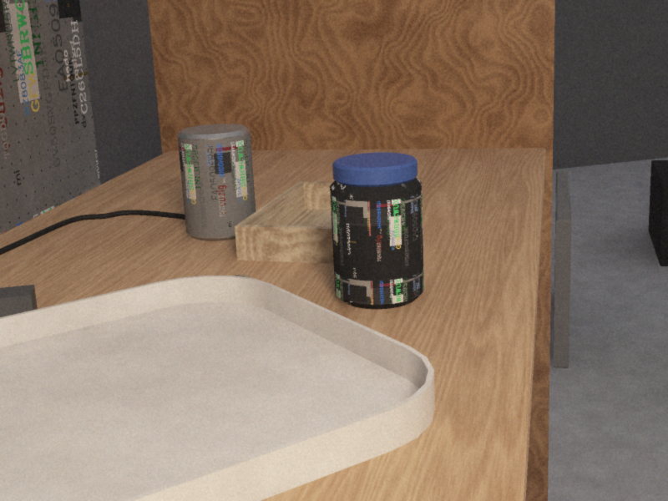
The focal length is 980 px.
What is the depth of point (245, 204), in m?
1.002
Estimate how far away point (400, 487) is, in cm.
51.1
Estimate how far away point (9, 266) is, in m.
0.947
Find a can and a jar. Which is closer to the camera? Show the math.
Can: pixel (216, 179), depth ≈ 98.0 cm
Jar: pixel (377, 230), depth ≈ 75.4 cm
Depths: 75.4 < 98.0
Closer to the camera: jar
